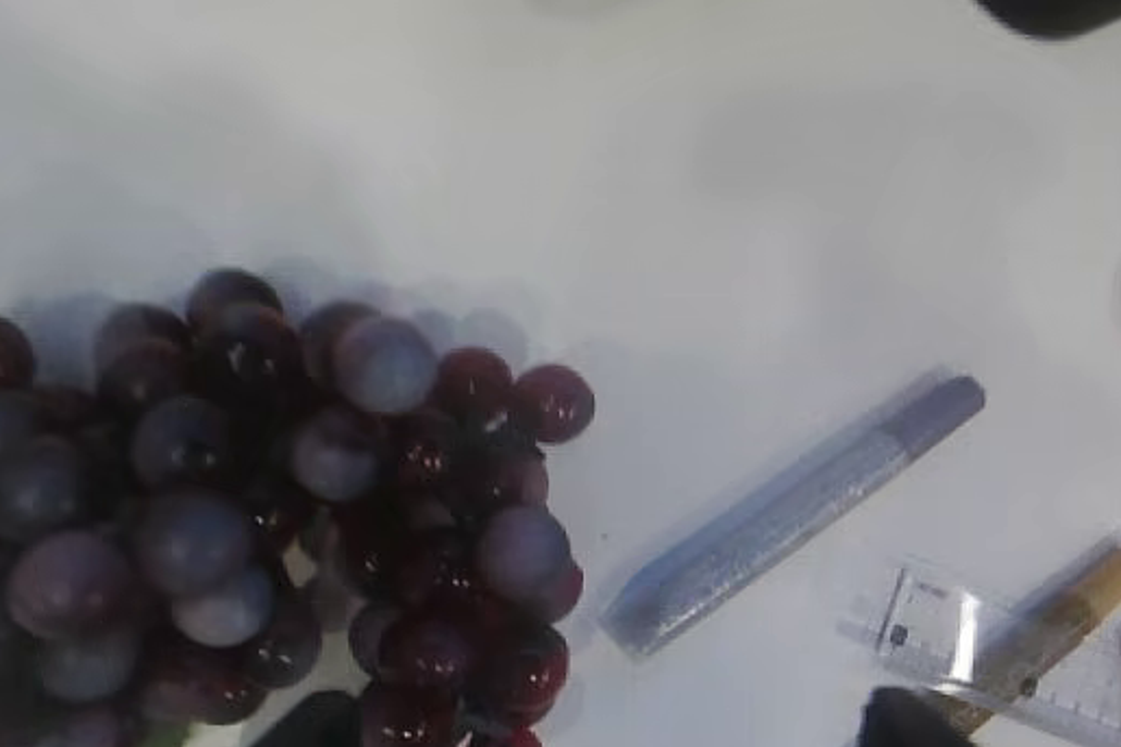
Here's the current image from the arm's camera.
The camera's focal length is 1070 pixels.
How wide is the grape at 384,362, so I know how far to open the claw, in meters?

0.018 m

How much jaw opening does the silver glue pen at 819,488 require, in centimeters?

1.9 cm

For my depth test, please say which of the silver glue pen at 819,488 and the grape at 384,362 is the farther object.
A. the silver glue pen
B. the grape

A

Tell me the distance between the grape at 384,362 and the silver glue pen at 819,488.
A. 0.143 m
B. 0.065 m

A

